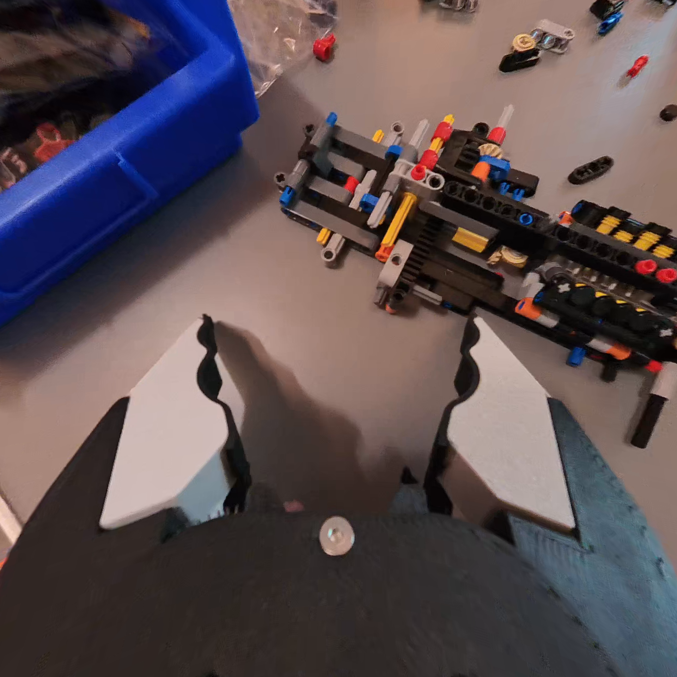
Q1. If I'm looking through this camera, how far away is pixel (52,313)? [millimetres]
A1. around 152 mm

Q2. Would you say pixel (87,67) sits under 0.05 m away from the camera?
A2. no

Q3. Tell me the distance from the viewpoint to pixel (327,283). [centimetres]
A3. around 15.1 cm

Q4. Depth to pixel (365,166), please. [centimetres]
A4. around 15.3 cm

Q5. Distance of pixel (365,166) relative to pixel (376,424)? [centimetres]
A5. around 13.5 cm

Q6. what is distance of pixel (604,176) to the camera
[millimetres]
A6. around 157 mm

